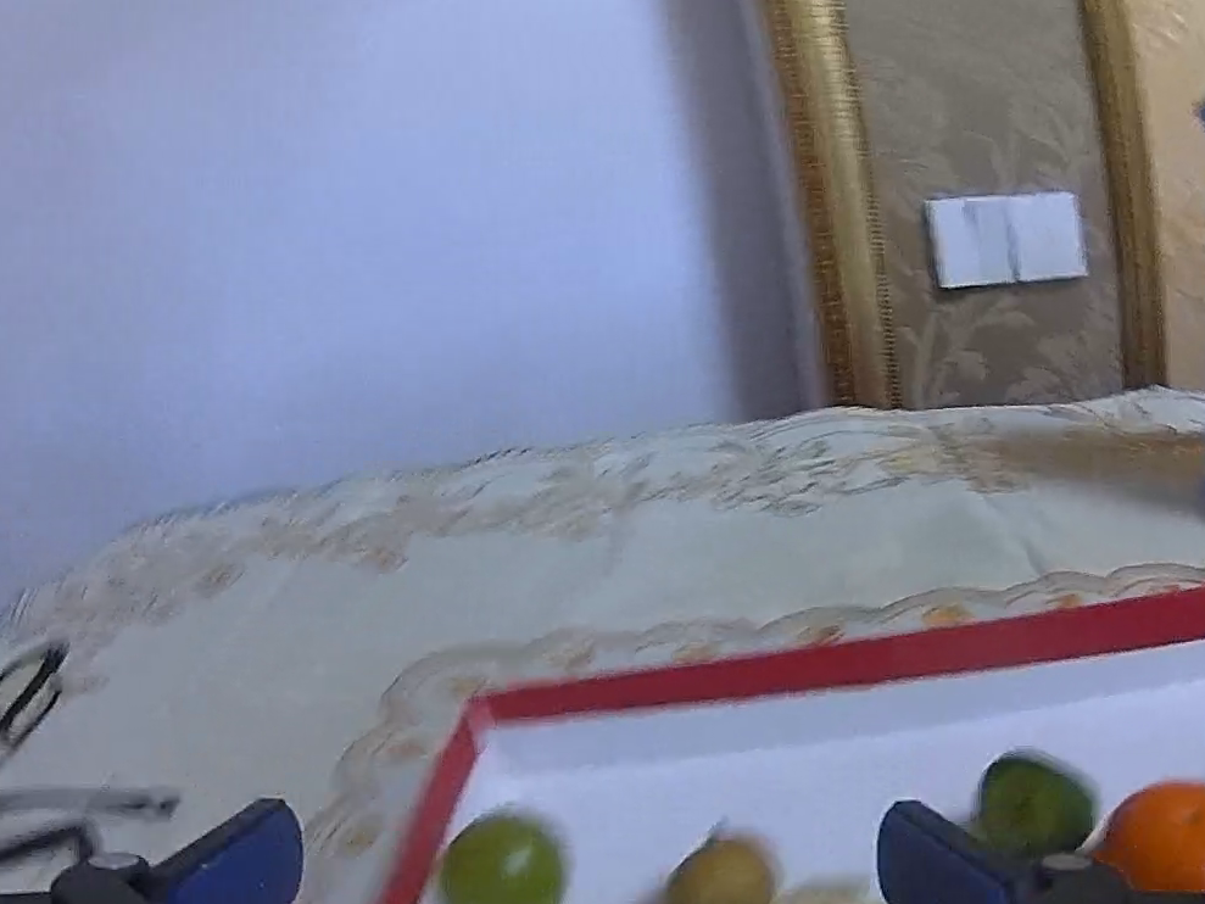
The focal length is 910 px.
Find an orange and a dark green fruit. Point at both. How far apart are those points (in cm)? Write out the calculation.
Orange: at (1181, 831), depth ≈ 17.6 cm
Dark green fruit: at (505, 881), depth ≈ 23.0 cm
Gap in the image plane ≈ 16.3 cm
Depth gap = 23.0 − 17.6 = 5.4 cm
Straight-line distance = √(gap in the image plane² + depth gap²) = √(16.3² + 5.4²) = 17.2 cm
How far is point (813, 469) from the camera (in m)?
0.540
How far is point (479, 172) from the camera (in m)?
0.860
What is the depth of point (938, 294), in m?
0.828
